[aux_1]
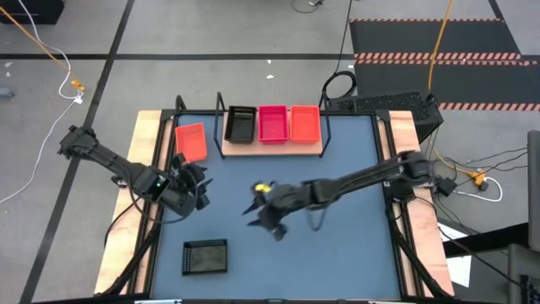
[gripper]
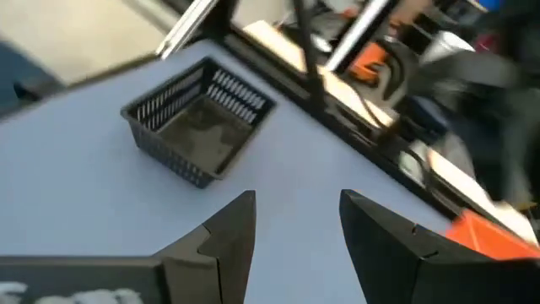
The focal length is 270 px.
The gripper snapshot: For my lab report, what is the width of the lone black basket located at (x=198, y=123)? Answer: 119 millimeters
